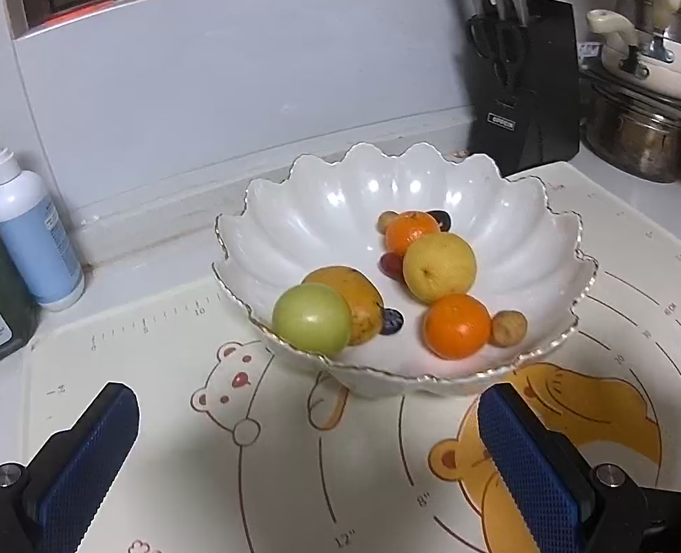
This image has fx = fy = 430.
Estimate the real-world distance between the small tan round fruit near (508, 328) and the round yellow citrus near (439, 266). I need it in cm.
6.4 cm
How far would I have to move to get from the round green apple-like fruit near (311, 317) to the dark blue berry near (391, 323) in a straight line (cm)?
8.0 cm
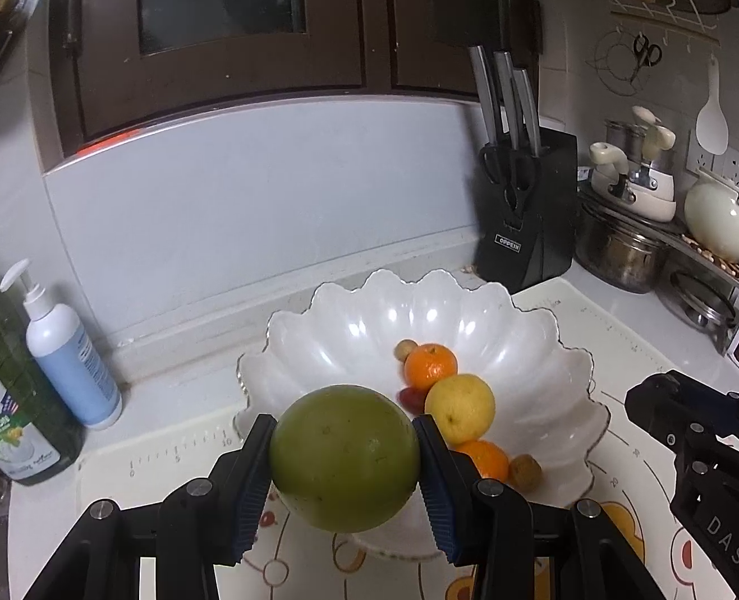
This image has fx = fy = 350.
Estimate the real-world distance between the large green fruit near (345, 458) and the white pump bottle near (68, 363). I need it in cm.
28.4 cm
How far would I have to move to get from the white scalloped bowl near (348, 324) to the point at (362, 160) in a straight line (cm)?
18.5 cm
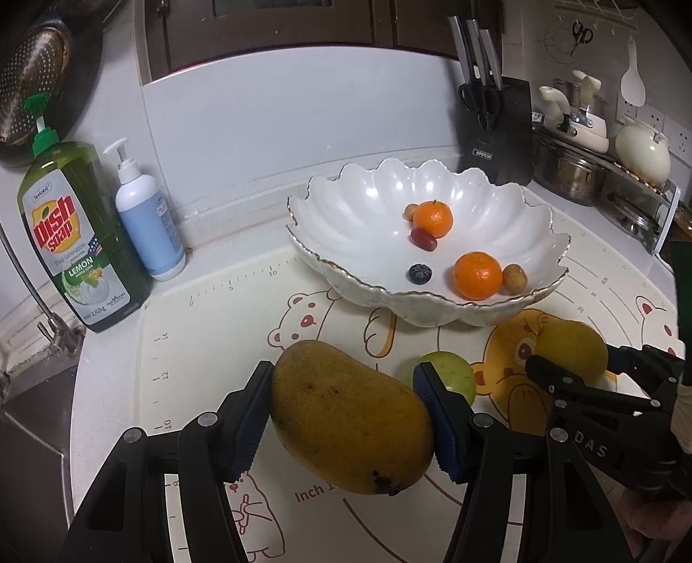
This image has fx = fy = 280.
Estimate the real-world distance between the white pump bottle near (146, 215) and the blueberry near (419, 273). I need it in cm.
29.7 cm
How far would I have to move to get from the point at (239, 448) to the point at (318, 72) in a straight line (cm)?
41.5 cm
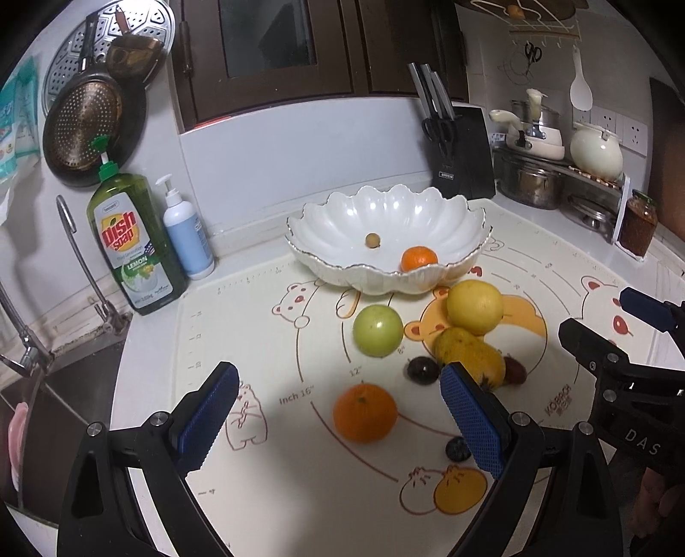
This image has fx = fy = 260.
Estimate the real-world distance between the tiny brownish round fruit near (373, 240) and the bench near (557, 231). I need it in cm.
42.3 cm
How far would I have to move to get from the bear-print mat near (239, 325) to the point at (183, 394) in a straight line (cm)?
11.2 cm
